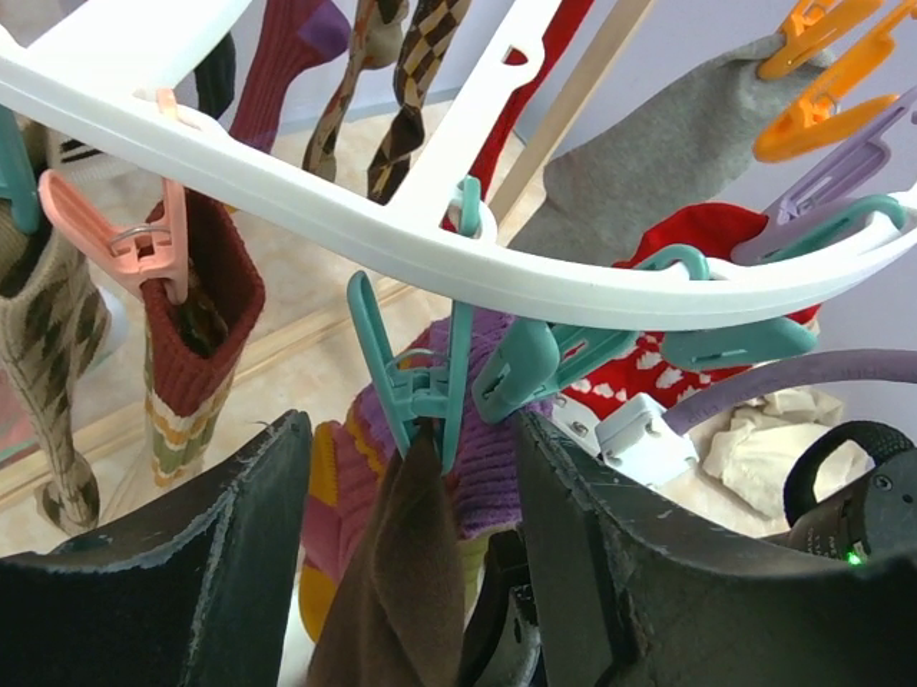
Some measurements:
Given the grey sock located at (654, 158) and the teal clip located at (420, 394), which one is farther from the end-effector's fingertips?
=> The grey sock
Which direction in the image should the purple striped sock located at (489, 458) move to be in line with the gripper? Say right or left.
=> Left
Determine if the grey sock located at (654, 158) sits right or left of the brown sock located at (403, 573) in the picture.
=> Right
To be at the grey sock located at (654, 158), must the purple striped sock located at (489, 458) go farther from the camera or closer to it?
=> Farther
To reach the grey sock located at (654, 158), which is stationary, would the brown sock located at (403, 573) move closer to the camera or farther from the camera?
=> Farther
